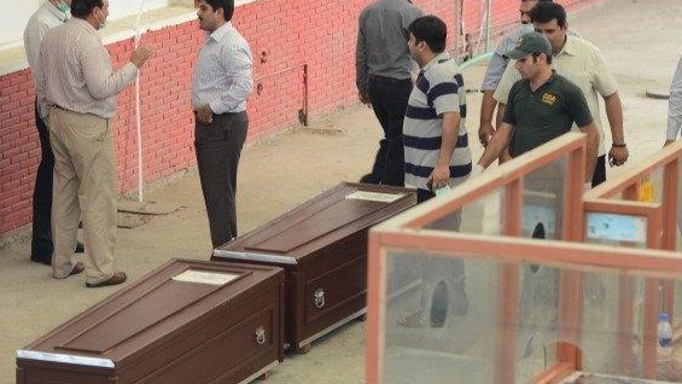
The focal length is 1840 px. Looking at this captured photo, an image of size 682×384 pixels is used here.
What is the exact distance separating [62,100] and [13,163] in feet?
4.70

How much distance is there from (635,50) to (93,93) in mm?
11508

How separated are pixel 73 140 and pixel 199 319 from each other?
2.82 meters

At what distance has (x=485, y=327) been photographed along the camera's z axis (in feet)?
22.3

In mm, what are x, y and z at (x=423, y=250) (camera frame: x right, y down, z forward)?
(281, 200, 6290)

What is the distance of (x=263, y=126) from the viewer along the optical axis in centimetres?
1665

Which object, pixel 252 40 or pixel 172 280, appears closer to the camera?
pixel 172 280

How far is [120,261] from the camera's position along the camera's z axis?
42.0 feet

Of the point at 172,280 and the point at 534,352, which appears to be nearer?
the point at 534,352

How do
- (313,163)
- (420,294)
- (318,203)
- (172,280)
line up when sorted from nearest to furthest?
(420,294) < (172,280) < (318,203) < (313,163)

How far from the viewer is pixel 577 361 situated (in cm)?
723

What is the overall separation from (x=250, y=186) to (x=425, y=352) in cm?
850

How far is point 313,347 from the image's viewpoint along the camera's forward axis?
11041 millimetres

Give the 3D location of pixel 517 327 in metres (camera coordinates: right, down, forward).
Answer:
(0.66, 0.51, 6.88)

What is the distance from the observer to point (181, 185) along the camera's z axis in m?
15.1

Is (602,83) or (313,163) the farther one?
(313,163)

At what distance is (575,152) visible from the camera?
26.3ft

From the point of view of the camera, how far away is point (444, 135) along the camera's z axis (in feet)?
36.1

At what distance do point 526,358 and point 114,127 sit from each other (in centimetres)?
752

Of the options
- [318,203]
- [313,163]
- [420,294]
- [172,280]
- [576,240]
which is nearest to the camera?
[420,294]

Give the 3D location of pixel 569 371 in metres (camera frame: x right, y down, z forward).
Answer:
(0.90, 0.71, 7.29)

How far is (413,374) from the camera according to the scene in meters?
6.60

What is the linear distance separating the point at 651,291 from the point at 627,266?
0.62 m
